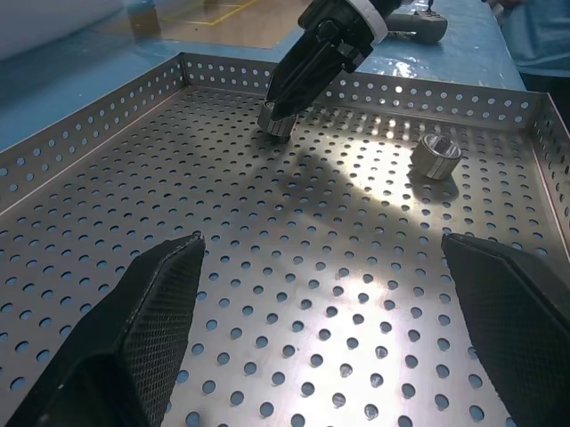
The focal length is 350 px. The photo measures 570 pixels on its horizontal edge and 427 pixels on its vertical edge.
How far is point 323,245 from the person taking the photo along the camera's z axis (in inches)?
9.92

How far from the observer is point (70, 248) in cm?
25.5

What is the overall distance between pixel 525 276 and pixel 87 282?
248 millimetres

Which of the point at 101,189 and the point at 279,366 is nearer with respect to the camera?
the point at 279,366

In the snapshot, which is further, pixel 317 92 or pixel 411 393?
pixel 317 92

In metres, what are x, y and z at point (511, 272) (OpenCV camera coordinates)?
(0.047, 0.012, 0.072)

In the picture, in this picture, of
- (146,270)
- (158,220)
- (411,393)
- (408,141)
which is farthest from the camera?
(408,141)

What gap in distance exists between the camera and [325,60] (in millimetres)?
294

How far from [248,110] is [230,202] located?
165 mm

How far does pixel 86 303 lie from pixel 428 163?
0.279 metres

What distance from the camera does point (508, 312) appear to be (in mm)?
72

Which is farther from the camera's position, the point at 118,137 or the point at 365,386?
the point at 118,137

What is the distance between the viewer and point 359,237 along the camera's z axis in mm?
257

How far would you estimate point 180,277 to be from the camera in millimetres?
81

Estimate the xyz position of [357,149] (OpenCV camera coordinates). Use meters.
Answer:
(0.070, -0.066, 0.345)

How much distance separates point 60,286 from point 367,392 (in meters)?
0.204

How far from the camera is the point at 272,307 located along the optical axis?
0.217 meters

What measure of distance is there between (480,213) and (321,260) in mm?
135

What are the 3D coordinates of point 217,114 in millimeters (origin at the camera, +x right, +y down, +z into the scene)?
(-80, -119, 407)

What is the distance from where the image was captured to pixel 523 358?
0.067 metres

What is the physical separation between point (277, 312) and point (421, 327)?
8.5cm

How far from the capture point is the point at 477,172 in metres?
0.308

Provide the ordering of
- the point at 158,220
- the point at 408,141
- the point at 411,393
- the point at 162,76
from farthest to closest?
1. the point at 162,76
2. the point at 408,141
3. the point at 158,220
4. the point at 411,393
